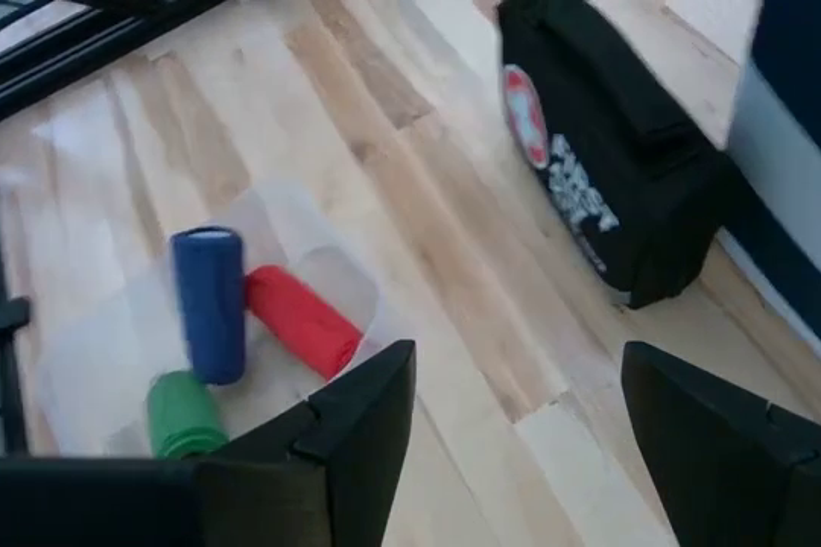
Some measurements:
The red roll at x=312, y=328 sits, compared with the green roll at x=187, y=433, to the right in the photo.
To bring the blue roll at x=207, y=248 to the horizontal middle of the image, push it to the right.
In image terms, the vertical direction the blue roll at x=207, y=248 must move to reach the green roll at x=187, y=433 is down.
